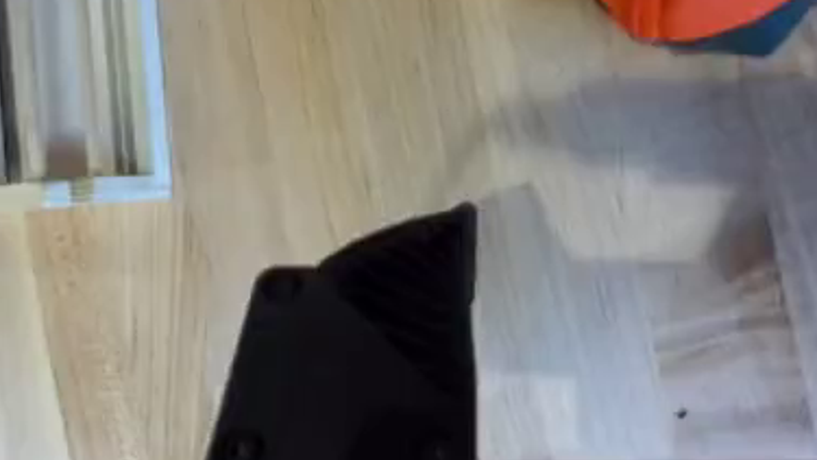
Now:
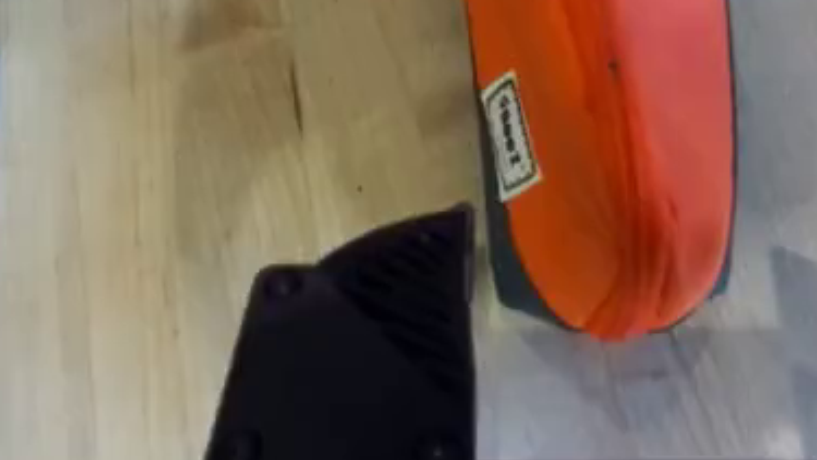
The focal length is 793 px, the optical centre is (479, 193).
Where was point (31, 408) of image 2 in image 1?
[212, 110]
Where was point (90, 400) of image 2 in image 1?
[259, 103]
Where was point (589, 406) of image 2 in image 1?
[715, 105]
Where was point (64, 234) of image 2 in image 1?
out of view
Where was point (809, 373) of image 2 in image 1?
out of view
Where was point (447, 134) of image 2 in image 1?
out of view
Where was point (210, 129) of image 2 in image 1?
out of view
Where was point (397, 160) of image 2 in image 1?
out of view
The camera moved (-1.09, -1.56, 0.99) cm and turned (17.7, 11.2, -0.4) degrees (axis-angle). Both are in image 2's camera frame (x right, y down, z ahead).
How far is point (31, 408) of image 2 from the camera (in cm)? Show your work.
Match in image 1: (212, 110)
Lens distortion: small
Without the rotation = (212, 110) rotated by (-17.7, -11.2, 0.4) degrees = (17, 360)
Shift in y = 360 - 408 = -48 px
Pixels from centre = 360 - 193 = 167 px
Depth = (focal length · move down - pixels from centre · move ahead) / shift = (793 · (-1.56) - 167 · 0.99) / (-48) = (-1237.08 - 165.33) / (-48) = -1402.41 / (-48) = 29.2 cm
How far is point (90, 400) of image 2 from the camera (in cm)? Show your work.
Match in image 1: (259, 103)
Lens distortion: small
Without the rotation = (259, 103) rotated by (-17.7, -11.2, 0.4) degrees = (74, 352)
Shift in y = 352 - 400 = -48 px
Pixels from centre = 352 - 193 = 159 px
Depth = (focal length · move down - pixels from centre · move ahead) / shift = (793 · (-1.56) - 159 · 0.99) / (-48) = (-1237.08 - 157.41) / (-48) = -1394.49 / (-48) = 29.1 cm
